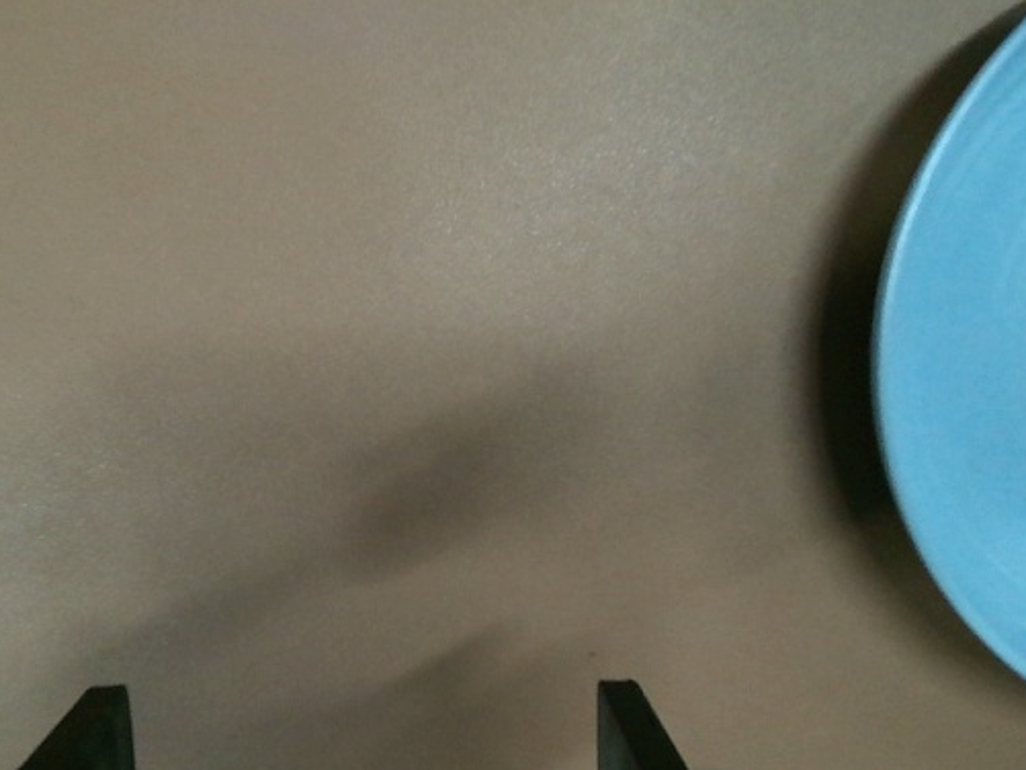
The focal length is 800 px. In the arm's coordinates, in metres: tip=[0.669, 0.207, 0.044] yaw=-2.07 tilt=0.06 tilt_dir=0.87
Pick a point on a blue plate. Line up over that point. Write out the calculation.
Blue plate: at (971, 338)
Going straight down, the gripper lands at: (386, 609)
Error right in the image ≈ 0.147 m
Error up in the image ≈ 0.070 m
Image right, in the arm's axes = (cos(yaw), sin(yaw)) = (cos(-2.07), sin(-2.07)) = (-0.479, -0.878)
Image up, in the arm's axes = (-sin(yaw), cos(yaw)) = (0.878, -0.479)
Move = error right · image right + error up · image up = 0.147 · (-0.479, -0.878) + 0.070 · (0.878, -0.479) = (-0.009, -0.163) m
Goal = tip + move = (0.669, 0.207) + (-0.009, -0.163) = (0.660, 0.044) m
Distance to move = √((-0.009)² + (-0.163)²) = 0.163 m
Lined up before the move (within 0.02 m)? 0.163 ≥ 0.02, so no
